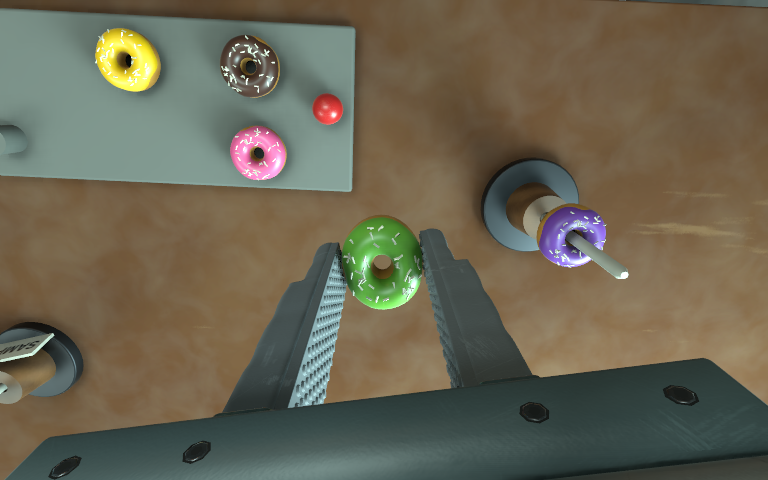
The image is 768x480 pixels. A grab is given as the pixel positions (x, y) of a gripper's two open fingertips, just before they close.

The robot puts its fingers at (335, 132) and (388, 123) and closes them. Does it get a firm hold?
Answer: No

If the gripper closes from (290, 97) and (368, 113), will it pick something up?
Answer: Yes

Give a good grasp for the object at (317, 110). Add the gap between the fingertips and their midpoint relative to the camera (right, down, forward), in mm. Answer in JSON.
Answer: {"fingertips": [[324, 80], [333, 135]], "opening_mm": 45, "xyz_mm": [-47, -113, 346]}

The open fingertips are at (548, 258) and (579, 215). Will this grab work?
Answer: No

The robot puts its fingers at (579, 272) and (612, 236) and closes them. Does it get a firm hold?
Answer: Yes

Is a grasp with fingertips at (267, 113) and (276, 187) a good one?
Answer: Yes

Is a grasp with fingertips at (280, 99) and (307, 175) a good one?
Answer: No

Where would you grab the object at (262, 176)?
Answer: [[243, 114], [278, 187]]

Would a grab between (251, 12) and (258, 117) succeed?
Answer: Yes

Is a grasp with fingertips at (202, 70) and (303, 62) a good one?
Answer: Yes

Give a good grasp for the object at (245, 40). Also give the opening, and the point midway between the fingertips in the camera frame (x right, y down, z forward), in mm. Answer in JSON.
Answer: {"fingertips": [[248, 109], [259, 22]], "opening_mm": 68, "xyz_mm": [-109, -145, 336]}

